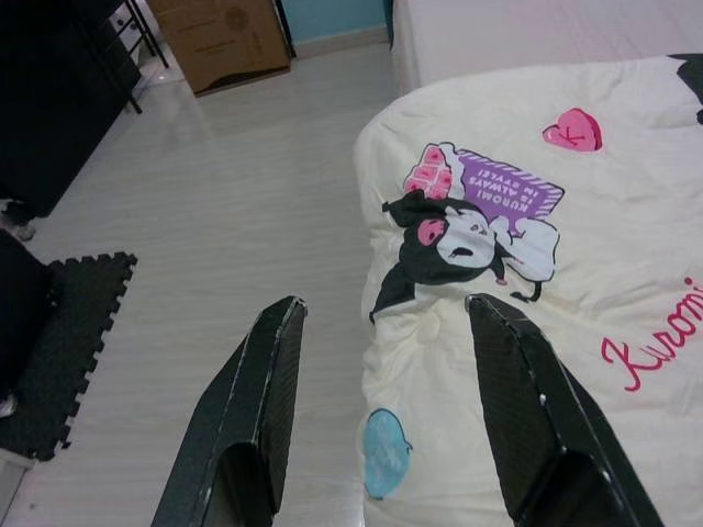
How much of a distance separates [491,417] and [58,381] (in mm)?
1186

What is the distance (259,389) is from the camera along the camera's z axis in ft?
0.250

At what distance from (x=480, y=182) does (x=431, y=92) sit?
0.637ft

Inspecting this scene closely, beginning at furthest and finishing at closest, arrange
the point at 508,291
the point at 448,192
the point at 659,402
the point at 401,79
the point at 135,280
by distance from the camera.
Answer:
1. the point at 135,280
2. the point at 401,79
3. the point at 448,192
4. the point at 508,291
5. the point at 659,402

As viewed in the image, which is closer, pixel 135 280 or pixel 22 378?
pixel 22 378

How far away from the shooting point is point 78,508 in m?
0.846

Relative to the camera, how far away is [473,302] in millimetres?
117

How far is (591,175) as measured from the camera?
506 millimetres

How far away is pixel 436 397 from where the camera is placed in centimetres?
38.7

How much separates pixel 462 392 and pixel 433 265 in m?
0.141

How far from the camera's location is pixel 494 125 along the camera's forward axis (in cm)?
57.0

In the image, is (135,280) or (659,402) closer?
(659,402)

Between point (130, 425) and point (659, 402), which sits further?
point (130, 425)

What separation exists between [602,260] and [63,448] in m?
1.046

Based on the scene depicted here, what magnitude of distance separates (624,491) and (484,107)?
598mm

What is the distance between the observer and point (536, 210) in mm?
483

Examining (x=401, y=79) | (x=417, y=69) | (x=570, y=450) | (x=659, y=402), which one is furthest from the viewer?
(x=401, y=79)

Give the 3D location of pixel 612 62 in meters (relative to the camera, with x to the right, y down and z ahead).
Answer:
(0.353, -0.280, 0.621)

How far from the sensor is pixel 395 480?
0.386m

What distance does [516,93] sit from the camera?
599 mm

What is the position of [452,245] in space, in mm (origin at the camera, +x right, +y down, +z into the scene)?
(100, -20, 474)

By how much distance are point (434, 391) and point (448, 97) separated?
0.415 meters

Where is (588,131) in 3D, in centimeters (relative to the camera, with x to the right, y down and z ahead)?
(28.1, -16.2, 54.7)
